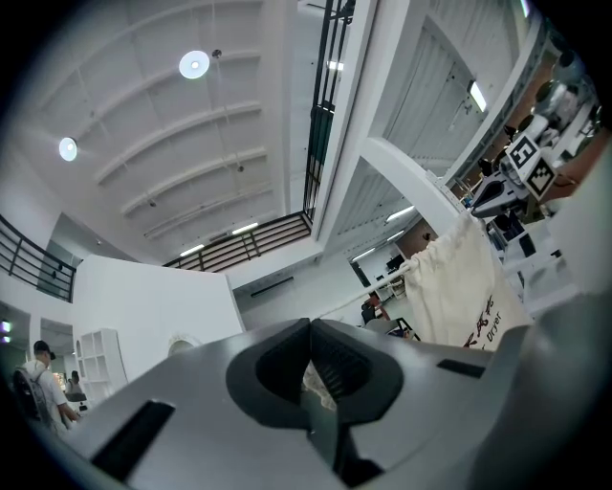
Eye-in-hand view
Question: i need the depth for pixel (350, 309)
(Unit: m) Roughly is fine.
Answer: Approx. 3.94 m.

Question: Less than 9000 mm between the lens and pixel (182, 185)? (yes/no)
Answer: Yes.

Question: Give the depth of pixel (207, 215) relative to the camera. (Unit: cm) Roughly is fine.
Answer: Approx. 499 cm.

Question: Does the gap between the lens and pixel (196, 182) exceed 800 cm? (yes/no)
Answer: No.

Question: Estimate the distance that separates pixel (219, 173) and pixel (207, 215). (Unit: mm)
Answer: Approx. 1845 mm.

